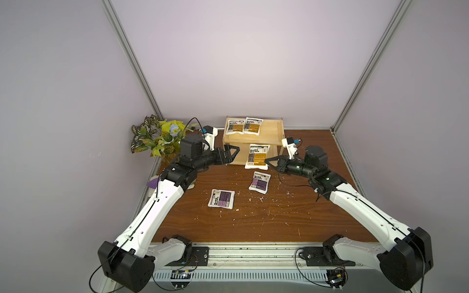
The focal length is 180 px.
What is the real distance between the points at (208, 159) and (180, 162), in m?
0.095
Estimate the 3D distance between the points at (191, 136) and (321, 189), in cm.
44.5
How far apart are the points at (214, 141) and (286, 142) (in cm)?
28.1
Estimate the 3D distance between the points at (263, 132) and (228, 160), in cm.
34.9
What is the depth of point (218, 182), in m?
0.989
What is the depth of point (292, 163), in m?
0.654
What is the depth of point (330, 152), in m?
1.115
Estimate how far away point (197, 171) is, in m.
0.553
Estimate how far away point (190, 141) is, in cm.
53.1
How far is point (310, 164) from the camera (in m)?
0.593
